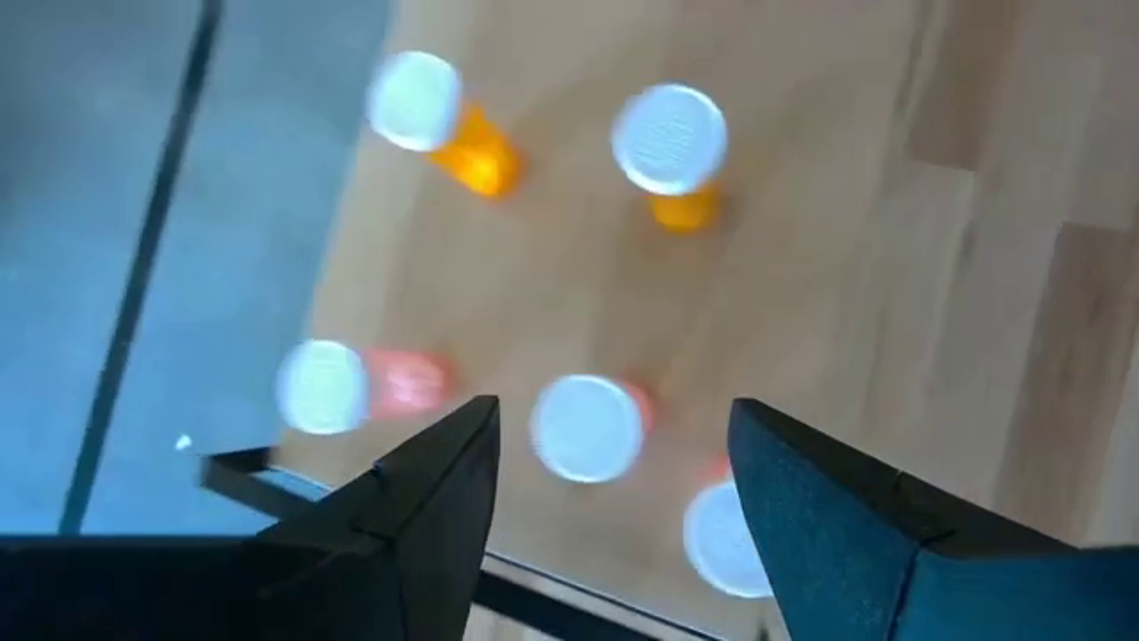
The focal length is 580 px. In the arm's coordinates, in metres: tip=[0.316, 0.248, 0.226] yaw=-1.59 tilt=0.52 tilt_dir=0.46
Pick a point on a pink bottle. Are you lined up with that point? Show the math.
Pink bottle: at (588, 428)
Going straight down, the gripper lands at: (673, 409)
Gap right in the image ≈ -0.016 m
Gap up in the image ≈ -0.003 m
Image right, in the arm's axes = (cos(yaw), sin(yaw)) = (cos(-1.59), sin(-1.59)) = (-0.019, -1.000)
Image up, in the arm's axes = (-sin(yaw), cos(yaw)) = (1.000, -0.019)
Move = gap right × image right + gap up × image up = -0.016 × (-0.019, -1.000) + (-0.003) × (1.000, -0.019) = (-0.003, 0.016) m
Target = tip + move = (0.316, 0.248) + (-0.003, 0.016) = (0.313, 0.264) m
Length of the move = √((-0.003)² + 0.016²) = 0.016 m
Lined up (within 0.02 m)? 0.016 < 0.02, so yes
